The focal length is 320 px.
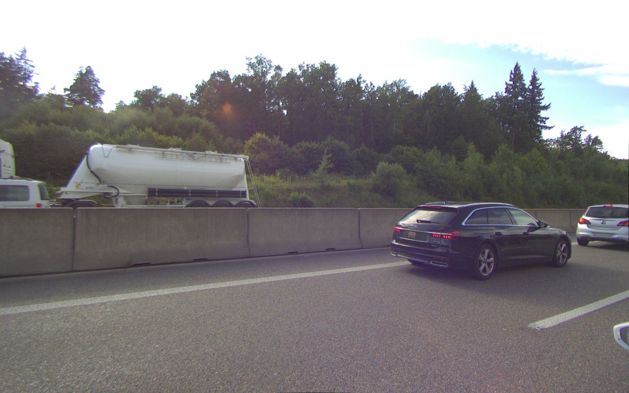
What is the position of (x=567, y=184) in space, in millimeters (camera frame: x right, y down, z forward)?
(50008, -2663, 64382)

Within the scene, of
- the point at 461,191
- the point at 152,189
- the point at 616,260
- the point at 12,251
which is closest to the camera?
the point at 12,251

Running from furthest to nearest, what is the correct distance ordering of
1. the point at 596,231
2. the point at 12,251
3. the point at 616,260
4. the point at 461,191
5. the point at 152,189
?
1. the point at 461,191
2. the point at 152,189
3. the point at 596,231
4. the point at 616,260
5. the point at 12,251

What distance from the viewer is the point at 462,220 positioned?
5802 millimetres

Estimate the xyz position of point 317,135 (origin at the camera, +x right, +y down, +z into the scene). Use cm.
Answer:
(18, -1292, 6845)

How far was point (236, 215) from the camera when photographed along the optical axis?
7.92 metres

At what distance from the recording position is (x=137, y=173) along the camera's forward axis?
16178 millimetres

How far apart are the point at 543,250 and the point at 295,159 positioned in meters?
36.8

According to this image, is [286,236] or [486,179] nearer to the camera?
[286,236]

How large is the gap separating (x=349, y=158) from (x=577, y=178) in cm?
5849

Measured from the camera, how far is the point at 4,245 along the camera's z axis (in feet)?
18.8

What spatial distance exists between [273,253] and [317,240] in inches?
53.0

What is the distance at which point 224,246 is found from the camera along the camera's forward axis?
7.69 m

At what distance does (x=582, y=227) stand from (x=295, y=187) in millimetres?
26097

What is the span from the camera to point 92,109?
53.6 meters

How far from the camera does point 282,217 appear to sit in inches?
336

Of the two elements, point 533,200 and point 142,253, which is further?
point 533,200

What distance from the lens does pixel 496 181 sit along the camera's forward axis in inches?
2083

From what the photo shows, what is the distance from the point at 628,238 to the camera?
407 inches

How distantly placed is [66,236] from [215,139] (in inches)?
2233

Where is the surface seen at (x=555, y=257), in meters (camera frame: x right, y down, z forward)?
(5.60, 1.32, 7.58)

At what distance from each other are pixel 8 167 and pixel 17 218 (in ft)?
35.3
